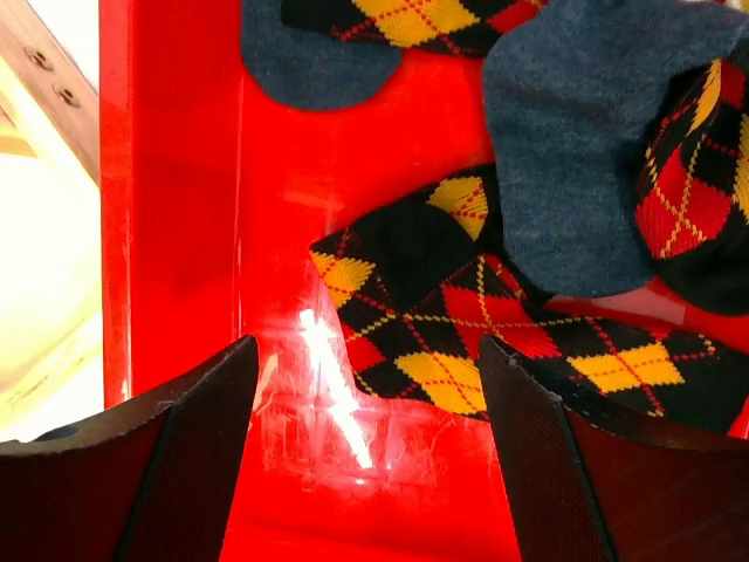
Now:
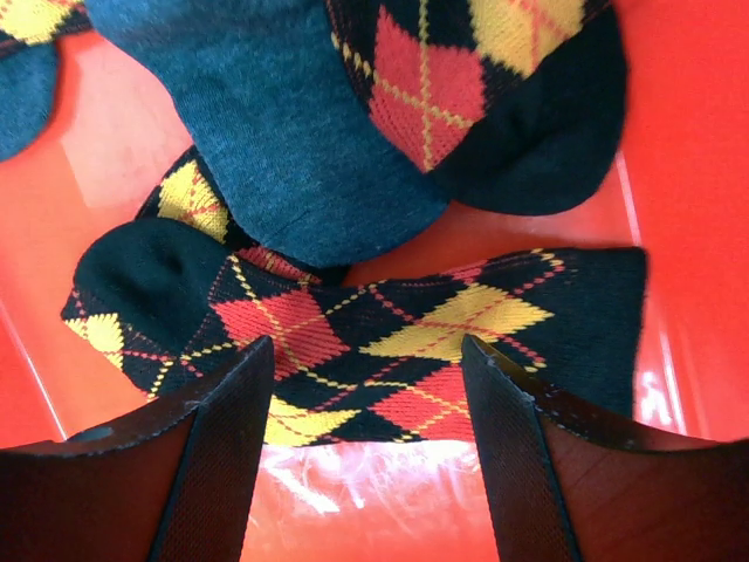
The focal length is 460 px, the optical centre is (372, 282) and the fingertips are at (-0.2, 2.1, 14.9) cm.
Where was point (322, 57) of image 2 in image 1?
[604, 149]
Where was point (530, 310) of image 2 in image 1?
[673, 373]
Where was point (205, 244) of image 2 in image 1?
[464, 240]
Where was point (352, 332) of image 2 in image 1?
[565, 344]
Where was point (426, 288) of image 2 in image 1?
[633, 333]
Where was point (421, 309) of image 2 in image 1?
[623, 346]
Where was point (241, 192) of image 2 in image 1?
[518, 217]
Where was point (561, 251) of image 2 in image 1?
[715, 342]
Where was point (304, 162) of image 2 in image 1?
[571, 215]
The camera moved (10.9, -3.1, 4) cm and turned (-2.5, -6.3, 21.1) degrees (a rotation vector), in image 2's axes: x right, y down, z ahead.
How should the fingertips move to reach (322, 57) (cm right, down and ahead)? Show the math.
In image 1: (604, 149)
Lens distortion: small
With the camera's turn undone = (604, 149) rotated by (2.5, 6.3, -21.1) degrees = (601, 28)
Parallax in x = 601 − 322 = 279 px
Pixels from centre = 601 − 372 = 229 px
Depth = (focal length × move right − pixels from centre × move ahead) ÷ parallax = (460 × 10.9 − 229 × 4) ÷ 279 = (5014 − 916) ÷ 279 = 4098 ÷ 279 = 14.7 cm
Right of the camera = (x − centre x) × depth ÷ focal length = (322 − 372) × 14.7 ÷ 460 = -1.6 cm
Down from the camera = (y − centre y) × depth ÷ focal length = (57 − 282) × 14.7 ÷ 460 = -7.2 cm
Offset = (right, down, depth) − fingertips = (-1.6, -7.2, 14.7) − (-0.2, 2.1, 14.9) = (-1.4, -9.3, -0.2) cm
Between the fingers? no
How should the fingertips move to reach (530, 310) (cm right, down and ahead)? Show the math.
In image 1: (673, 373)
Lens distortion: small
With the camera's turn undone = (673, 373) rotated by (2.5, 6.3, -21.1) degrees = (760, 226)
Parallax in x = 760 − 530 = 230 px
Pixels from centre = 760 − 372 = 388 px
Depth = (focal length × move right − pixels from centre × move ahead) ÷ parallax = (460 × 10.9 − 388 × 4) ÷ 230 = (5014 − 1552) ÷ 230 = 3462 ÷ 230 = 15.1 cm
Right of the camera = (x − centre x) × depth ÷ focal length = (530 − 372) × 15.1 ÷ 460 = 5.2 cm
Down from the camera = (y − centre y) × depth ÷ focal length = (310 − 282) × 15.1 ÷ 460 = 0.9 cm
Offset = (right, down, depth) − fingertips = (5.2, 0.9, 15.1) − (-0.2, 2.1, 14.9) = (5.4, -1.2, 0.2) cm
Between the fingers? no
